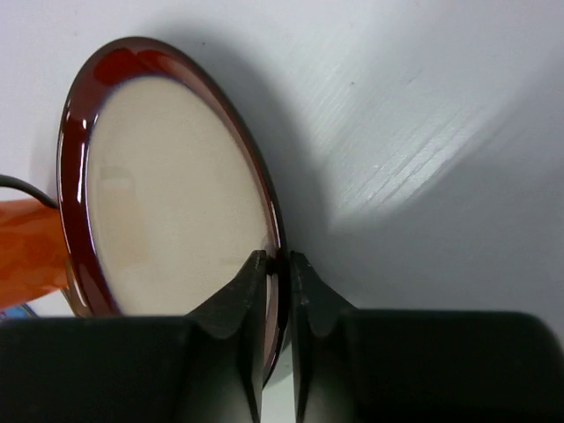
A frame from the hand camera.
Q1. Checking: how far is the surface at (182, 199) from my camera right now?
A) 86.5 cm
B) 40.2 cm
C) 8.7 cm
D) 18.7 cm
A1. D

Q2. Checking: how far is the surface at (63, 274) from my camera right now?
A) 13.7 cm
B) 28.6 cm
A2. B

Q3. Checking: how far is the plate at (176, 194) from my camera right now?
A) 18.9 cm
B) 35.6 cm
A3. A

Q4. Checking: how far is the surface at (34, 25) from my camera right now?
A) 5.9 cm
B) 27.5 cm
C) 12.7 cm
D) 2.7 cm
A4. B

